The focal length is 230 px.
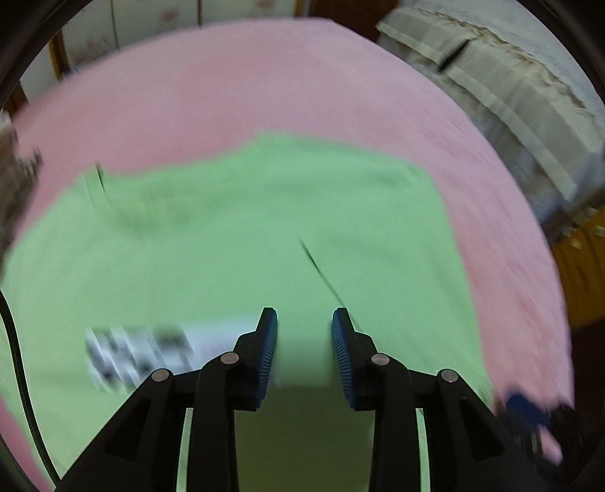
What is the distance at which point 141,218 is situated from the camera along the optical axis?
0.140 meters

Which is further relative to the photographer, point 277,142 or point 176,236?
point 277,142

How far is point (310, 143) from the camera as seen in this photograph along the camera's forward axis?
19.2cm

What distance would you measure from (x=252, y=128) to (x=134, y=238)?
0.147 metres

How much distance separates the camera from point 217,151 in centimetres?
18.0

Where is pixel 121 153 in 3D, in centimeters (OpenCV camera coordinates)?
(-20.0, -11.3, 18.1)

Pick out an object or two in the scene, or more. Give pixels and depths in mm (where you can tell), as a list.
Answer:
- pink blanket [265, 83]: 254 mm
- shirt [265, 227]

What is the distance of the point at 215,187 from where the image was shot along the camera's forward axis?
0.520 feet

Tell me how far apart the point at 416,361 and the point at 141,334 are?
0.173m

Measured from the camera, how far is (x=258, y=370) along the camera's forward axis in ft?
0.237

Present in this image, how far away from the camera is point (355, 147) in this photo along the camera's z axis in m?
0.195

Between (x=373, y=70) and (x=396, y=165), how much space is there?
31.6 centimetres

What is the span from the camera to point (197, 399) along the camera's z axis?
55 millimetres

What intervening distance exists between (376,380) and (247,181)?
15.3cm

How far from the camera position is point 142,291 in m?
0.123

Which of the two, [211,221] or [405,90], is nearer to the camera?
[211,221]

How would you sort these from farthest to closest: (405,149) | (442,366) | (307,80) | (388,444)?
1. (307,80)
2. (405,149)
3. (442,366)
4. (388,444)

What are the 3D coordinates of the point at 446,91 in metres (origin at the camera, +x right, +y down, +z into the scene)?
(0.727, -0.834, 0.787)
